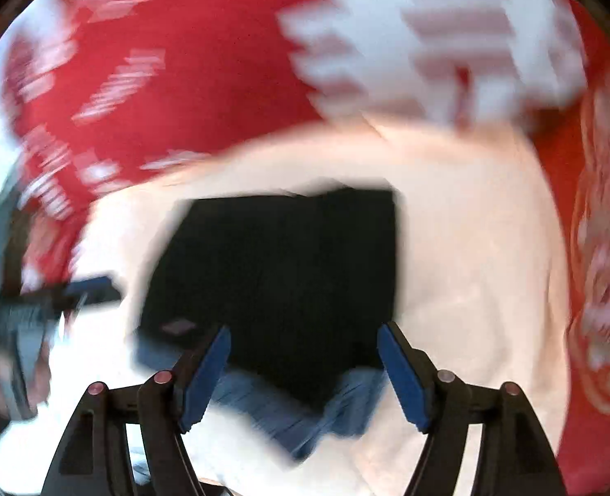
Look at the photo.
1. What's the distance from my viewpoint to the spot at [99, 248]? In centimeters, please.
53.5 cm
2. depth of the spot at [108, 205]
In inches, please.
23.4 in
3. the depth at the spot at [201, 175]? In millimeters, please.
417 mm
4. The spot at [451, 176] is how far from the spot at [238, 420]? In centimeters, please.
37.7 cm
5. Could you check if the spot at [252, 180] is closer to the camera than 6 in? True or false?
False
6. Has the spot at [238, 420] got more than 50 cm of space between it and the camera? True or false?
False
